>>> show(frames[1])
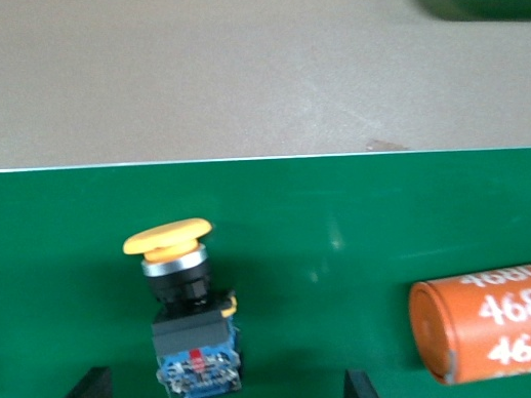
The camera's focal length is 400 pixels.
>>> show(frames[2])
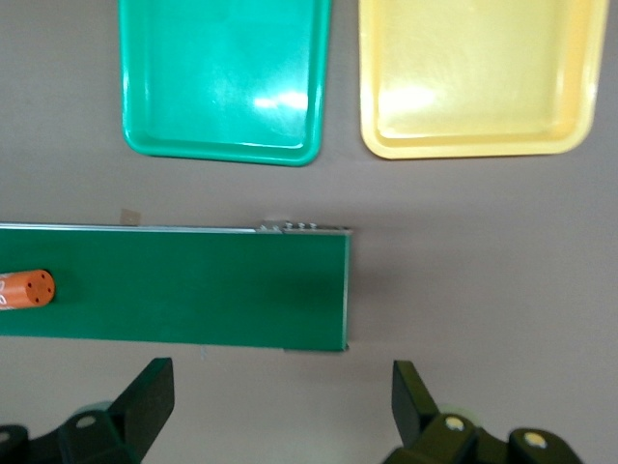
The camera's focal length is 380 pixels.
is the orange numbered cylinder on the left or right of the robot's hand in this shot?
left
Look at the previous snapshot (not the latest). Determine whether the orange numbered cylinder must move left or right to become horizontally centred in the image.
left
